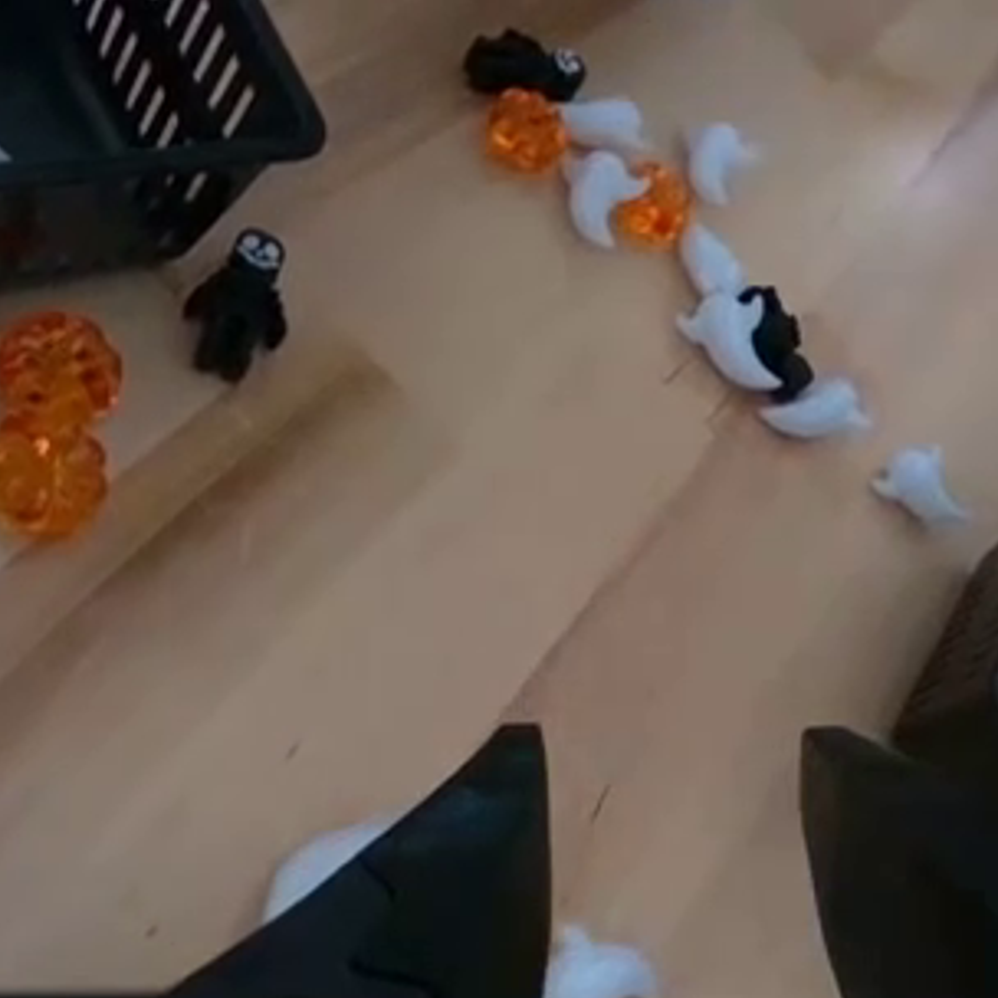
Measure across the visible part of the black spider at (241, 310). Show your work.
Real size ≈ 3.1 cm
Edge pixels: (196, 367), (283, 260)
Size in pixels = √((283 - 196)² + (367 - 260)²) = 138 px
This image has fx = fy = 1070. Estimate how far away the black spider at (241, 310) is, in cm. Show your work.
Distance = focal length × real size / size in pixels = 1070 × 3.1 / 138 = 24.0 cm
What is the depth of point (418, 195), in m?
0.28
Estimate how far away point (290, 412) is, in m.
0.24
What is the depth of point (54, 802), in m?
0.19
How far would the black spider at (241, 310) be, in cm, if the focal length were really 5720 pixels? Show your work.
Distance = focal length × real size / size in pixels = 5720 × 3.1 / 138 = 128.5 cm
